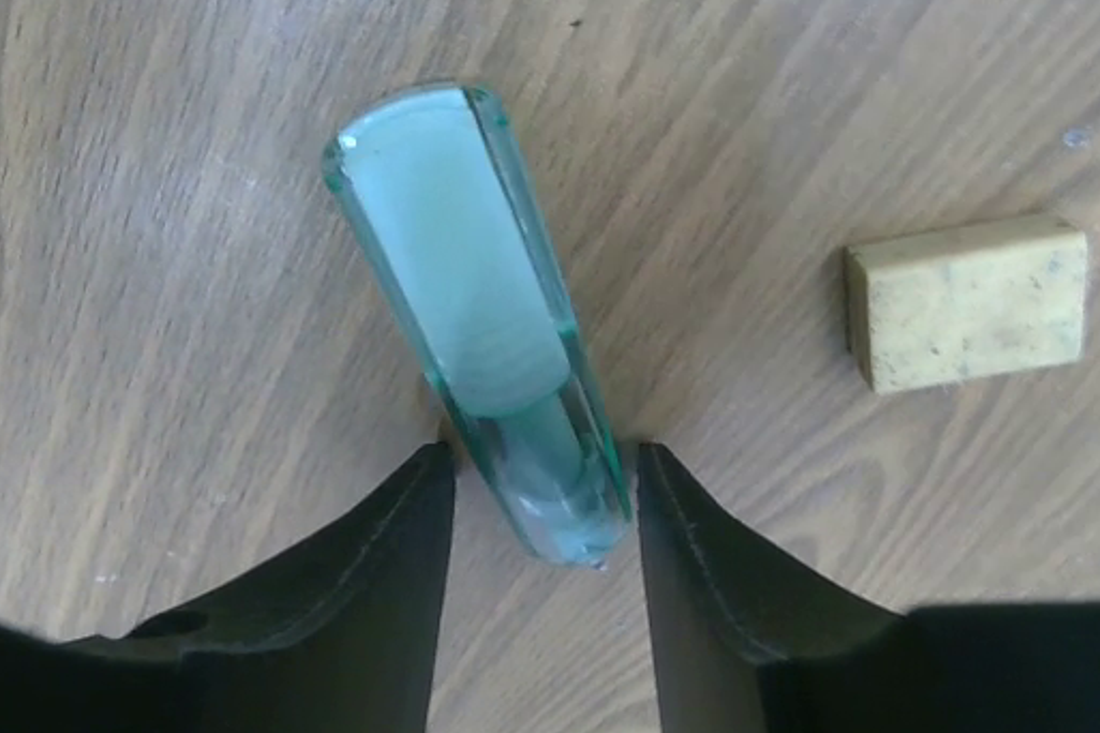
How about the mint-green highlighter, does it exceed 0.05 m across? Format: JSON -> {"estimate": false}
How far from the camera would you say the mint-green highlighter is, in m? A rough figure will do. Format: JSON -> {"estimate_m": 0.12}
